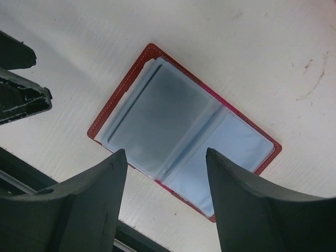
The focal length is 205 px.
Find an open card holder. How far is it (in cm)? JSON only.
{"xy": [184, 137], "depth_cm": 18.6}
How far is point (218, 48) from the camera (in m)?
0.178
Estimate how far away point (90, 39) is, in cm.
17.6
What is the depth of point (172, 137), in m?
0.186
